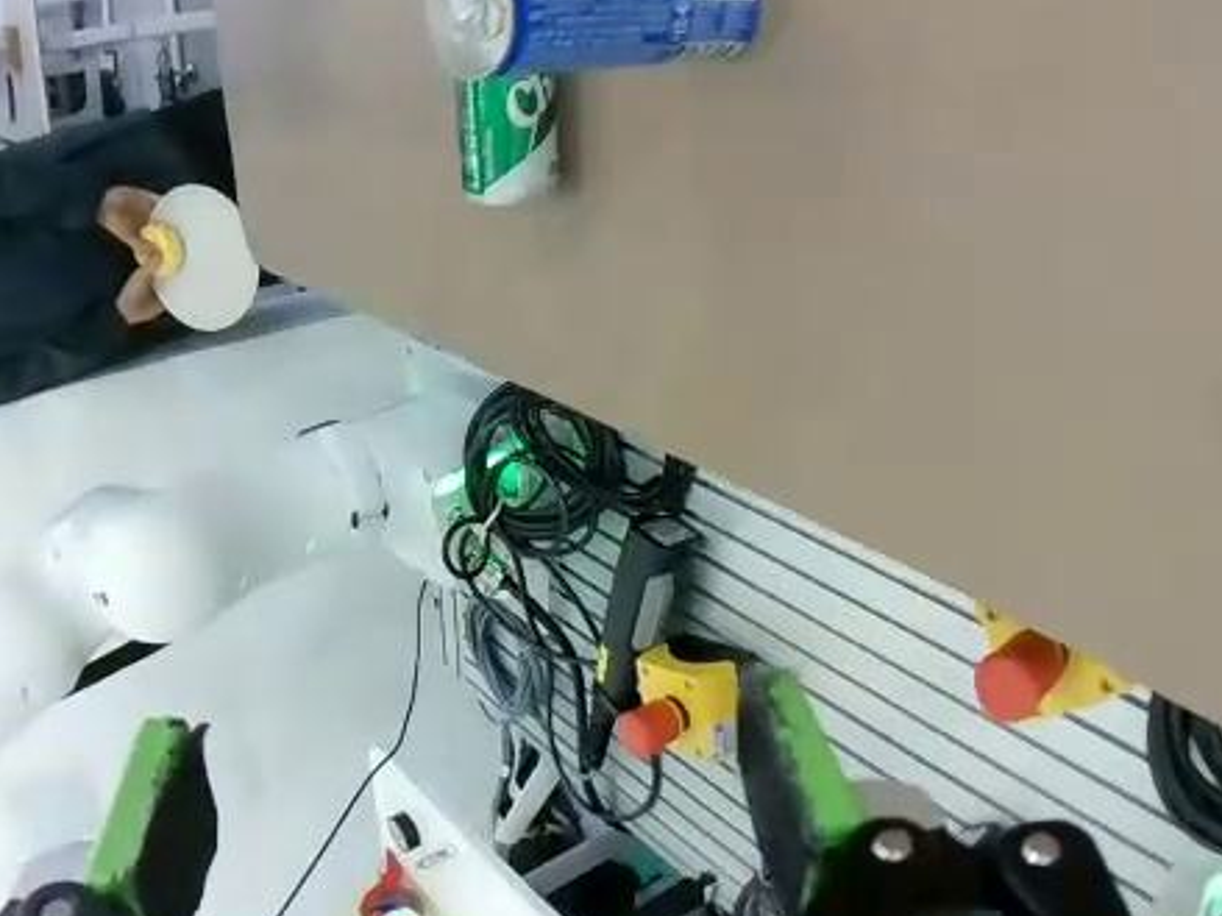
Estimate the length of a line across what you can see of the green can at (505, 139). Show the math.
Physical size ≈ 4.9 cm
Edge pixels: (461, 141), (556, 137)
Size in pixels = √((556 - 461)² + (141 - 137)²) = 95 px
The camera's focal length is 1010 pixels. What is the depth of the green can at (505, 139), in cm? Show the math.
Distance from the camera = focal length × physical size / size in pixels = 1010 × 4.9 / 95 = 52.1 cm
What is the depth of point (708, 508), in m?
0.713
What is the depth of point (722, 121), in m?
0.427
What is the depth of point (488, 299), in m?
0.624
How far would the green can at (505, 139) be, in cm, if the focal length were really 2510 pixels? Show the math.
Distance from the camera = focal length × physical size / size in pixels = 2510 × 4.9 / 95 = 129.5 cm
